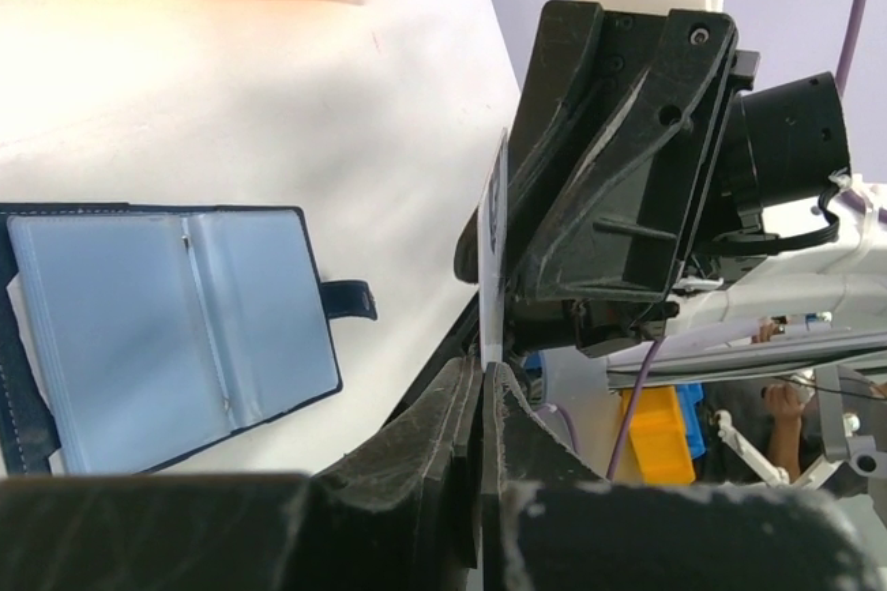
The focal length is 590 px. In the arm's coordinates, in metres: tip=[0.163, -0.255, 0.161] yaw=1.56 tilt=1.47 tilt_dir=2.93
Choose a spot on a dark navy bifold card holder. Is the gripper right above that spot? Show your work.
Dark navy bifold card holder: pixel (156, 345)
Spot straight below the gripper: (113, 427)
Offset right in the picture ≈ 0.006 m
Offset up in the picture ≈ 0.034 m
Picture right, in the arm's axes = (cos(yaw), sin(yaw)) = (cos(1.56), sin(1.56)) = (0.011, 1.000)
Picture up, in the arm's axes = (-sin(yaw), cos(yaw)) = (-1.000, 0.011)
Move = offset right × picture right + offset up × picture up = 0.006 × (0.011, 1.000) + 0.034 × (-1.000, 0.011) = (-0.034, 0.006) m
Goal = tip + move = (0.163, -0.255) + (-0.034, 0.006) = (0.129, -0.249) m
Length of the move = √((-0.034)² + 0.006²) = 0.035 m
Lined up (within 0.02 m)? 0.035 ≥ 0.02, so no
